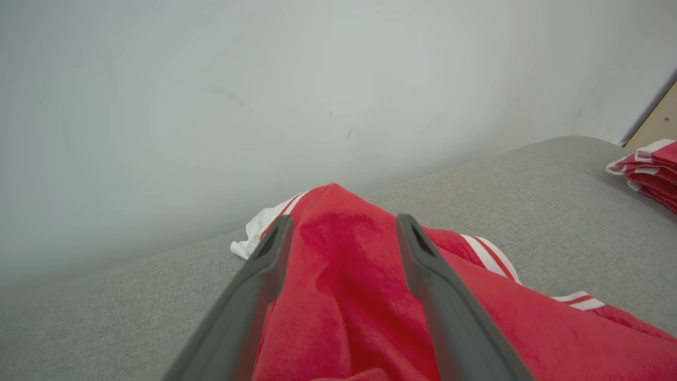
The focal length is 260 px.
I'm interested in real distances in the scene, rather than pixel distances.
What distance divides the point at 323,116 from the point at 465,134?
0.930 ft

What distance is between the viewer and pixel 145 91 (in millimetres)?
270

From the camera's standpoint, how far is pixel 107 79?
25.2cm

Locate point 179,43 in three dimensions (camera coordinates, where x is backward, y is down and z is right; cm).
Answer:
(-25.6, -14.1, -15.7)

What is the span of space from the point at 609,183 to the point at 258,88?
47.6cm

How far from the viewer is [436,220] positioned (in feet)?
0.906

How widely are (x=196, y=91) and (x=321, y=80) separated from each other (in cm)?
14.5

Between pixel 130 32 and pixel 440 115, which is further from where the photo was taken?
pixel 440 115

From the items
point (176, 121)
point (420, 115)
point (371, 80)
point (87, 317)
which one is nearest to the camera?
point (87, 317)

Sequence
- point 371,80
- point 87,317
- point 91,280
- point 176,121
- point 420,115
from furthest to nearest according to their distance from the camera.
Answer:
point 420,115 > point 371,80 > point 176,121 > point 91,280 > point 87,317

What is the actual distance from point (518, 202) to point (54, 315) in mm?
456

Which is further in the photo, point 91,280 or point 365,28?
point 365,28

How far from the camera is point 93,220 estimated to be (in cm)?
33.2

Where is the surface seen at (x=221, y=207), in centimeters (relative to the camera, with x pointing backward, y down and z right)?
(-38.9, 3.6, -17.0)

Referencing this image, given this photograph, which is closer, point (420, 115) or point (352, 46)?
point (352, 46)

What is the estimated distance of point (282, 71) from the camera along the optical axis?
0.306m

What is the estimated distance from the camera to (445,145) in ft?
1.579

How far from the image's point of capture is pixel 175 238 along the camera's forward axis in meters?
0.393

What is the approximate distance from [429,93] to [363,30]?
149mm

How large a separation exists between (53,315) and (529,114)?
73.0 centimetres

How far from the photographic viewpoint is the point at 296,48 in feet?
0.974

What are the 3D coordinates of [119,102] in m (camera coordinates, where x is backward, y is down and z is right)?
(-0.268, -0.085, -0.229)

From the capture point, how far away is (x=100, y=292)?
0.211m
